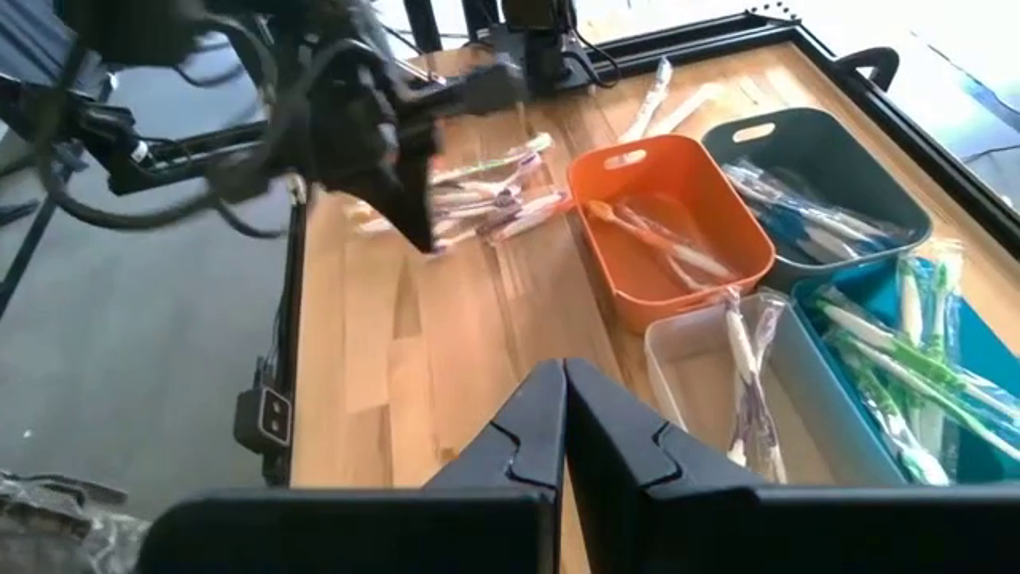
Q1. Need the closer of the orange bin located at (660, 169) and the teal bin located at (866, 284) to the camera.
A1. teal bin

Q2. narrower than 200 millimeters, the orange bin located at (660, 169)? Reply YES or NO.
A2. YES

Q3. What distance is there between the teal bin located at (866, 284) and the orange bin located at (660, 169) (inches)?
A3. 9.2

